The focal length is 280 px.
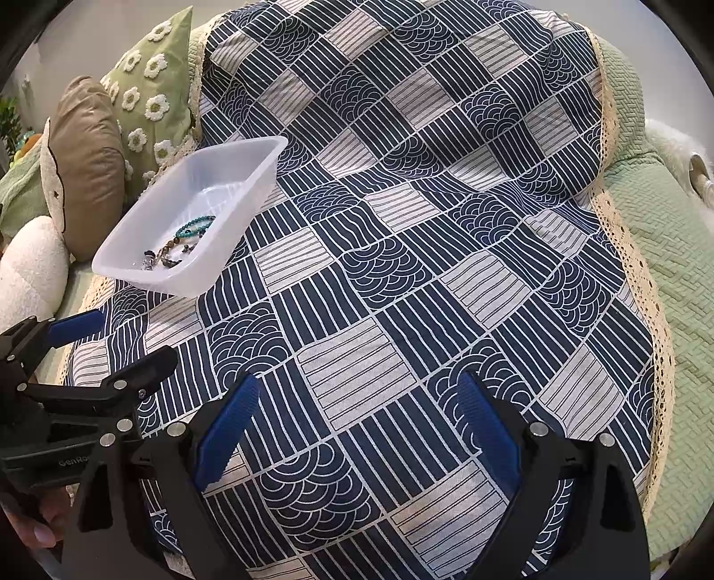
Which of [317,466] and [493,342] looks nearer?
[317,466]

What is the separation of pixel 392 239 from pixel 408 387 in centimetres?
16.0

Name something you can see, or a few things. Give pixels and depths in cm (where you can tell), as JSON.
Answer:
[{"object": "white plastic tray", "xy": [250, 178], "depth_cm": 27.4}, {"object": "turquoise bead bracelet", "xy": [194, 226]}, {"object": "navy patterned cloth", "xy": [402, 267], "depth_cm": 26.8}, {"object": "green quilt", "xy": [670, 290]}]

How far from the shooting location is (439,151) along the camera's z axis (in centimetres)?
34.6

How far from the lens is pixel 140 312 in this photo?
0.852 ft

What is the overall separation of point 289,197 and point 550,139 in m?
0.399

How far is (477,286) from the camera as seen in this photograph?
0.245 metres

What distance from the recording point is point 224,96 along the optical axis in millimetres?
347

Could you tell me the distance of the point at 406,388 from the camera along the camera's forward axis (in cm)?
20.0

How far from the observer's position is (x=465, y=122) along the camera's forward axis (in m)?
0.305

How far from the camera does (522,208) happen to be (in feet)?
0.964

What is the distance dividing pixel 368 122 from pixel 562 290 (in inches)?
13.50

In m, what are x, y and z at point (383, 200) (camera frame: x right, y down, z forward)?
(0.036, -0.122, 0.332)

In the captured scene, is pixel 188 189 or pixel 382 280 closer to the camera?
pixel 382 280

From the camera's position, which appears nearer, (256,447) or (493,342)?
(256,447)

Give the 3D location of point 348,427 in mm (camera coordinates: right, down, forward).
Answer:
(-5, 96, 187)

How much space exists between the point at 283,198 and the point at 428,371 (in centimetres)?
29.3

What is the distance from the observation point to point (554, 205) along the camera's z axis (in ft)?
1.008
